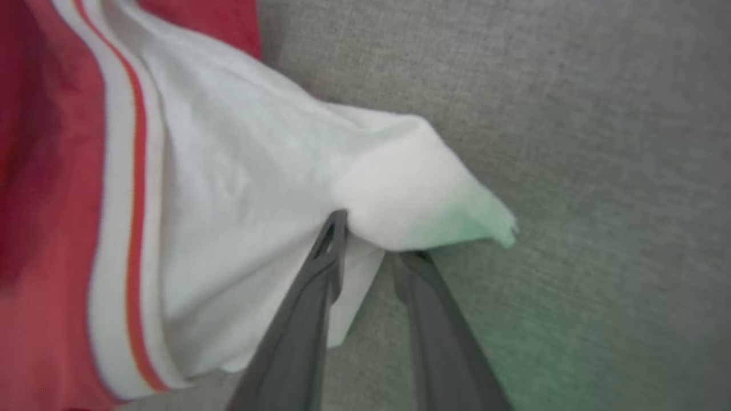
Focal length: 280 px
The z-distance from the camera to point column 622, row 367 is three inches.
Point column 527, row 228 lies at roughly three inches from the camera.
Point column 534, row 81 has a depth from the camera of three inches.
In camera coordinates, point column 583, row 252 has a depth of three inches.
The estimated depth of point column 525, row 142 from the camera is three inches.
